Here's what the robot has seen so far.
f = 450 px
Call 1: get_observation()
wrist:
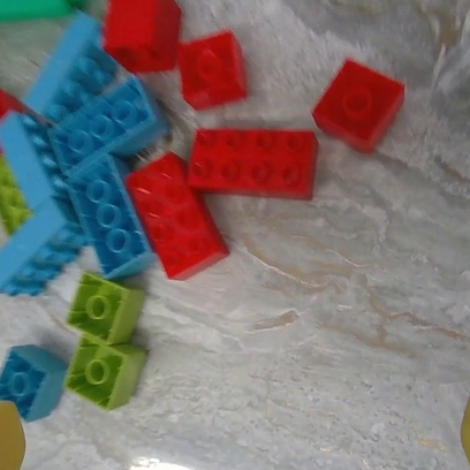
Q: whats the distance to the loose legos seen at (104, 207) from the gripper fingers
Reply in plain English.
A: Measured from the fingertips, the loose legos seen at (104, 207) is 7.2 inches away.
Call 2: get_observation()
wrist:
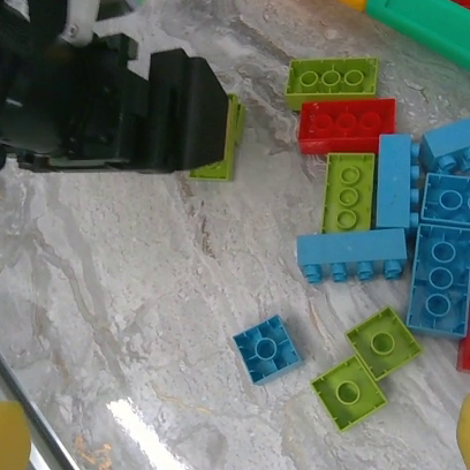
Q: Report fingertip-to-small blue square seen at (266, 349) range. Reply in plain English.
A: Distance from the fingertips to the small blue square seen at (266, 349): 7.4 inches.
